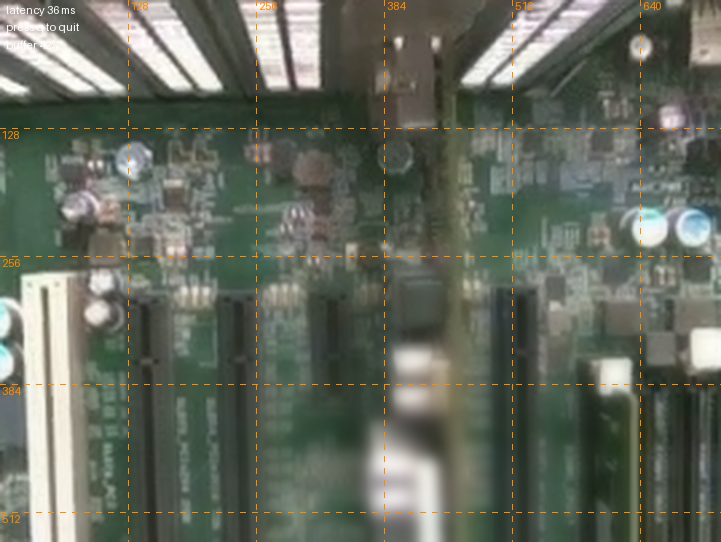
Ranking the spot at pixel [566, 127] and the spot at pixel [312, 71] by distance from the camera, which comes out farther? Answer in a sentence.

The spot at pixel [566, 127] is further.

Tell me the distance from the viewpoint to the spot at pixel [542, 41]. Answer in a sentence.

It's about 7.2 in away.

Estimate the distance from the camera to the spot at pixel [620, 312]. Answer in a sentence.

It's about 9.3 in away.

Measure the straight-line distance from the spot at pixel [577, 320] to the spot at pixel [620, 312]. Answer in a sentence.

I'd say 0.4 in.

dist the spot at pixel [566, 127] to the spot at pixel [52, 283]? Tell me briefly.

Somewhere around 4.7 in.

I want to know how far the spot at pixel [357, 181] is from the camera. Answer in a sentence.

It's about 9.4 in away.

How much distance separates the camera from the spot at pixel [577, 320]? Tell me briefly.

9.4 in from the camera.

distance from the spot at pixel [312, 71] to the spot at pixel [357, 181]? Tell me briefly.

1.5 in

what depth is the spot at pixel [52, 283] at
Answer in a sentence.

I'd say 8.9 in.

